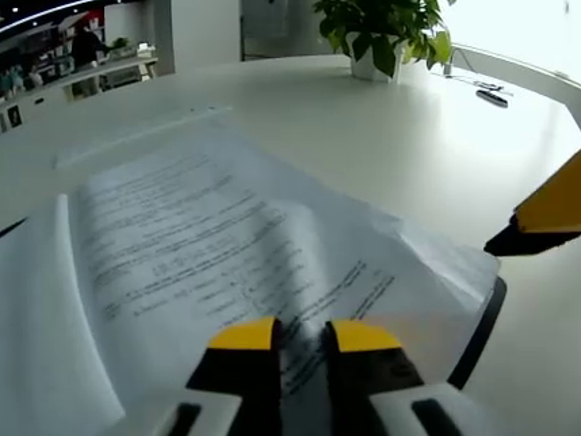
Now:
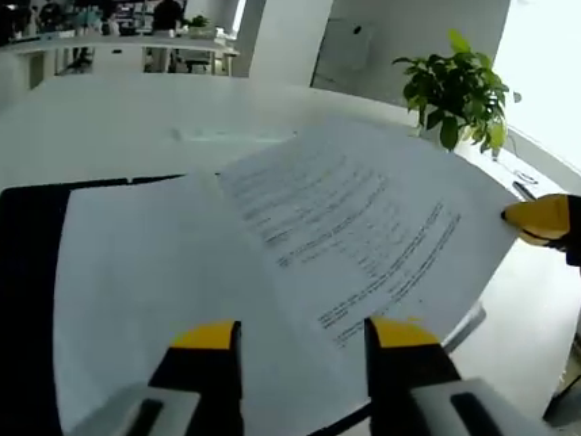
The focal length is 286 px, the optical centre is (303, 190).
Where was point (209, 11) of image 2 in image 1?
[128, 31]
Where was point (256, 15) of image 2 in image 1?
[166, 16]
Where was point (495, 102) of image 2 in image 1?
[426, 8]
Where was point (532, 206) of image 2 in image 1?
moved
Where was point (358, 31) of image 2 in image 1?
[273, 0]
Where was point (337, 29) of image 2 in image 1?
[254, 4]
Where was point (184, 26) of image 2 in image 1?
[107, 53]
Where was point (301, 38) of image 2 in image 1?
[218, 24]
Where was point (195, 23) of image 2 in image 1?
[116, 46]
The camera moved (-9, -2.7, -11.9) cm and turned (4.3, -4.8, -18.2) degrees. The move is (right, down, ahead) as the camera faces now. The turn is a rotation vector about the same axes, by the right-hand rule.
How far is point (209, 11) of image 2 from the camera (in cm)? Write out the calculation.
In image 1: (128, 31)
Lens distortion: too large to triangulate
Depth ≈ 590.3 cm
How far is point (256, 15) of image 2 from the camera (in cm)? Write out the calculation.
In image 1: (166, 16)
Lens distortion: too large to triangulate
Depth ≈ 241.4 cm
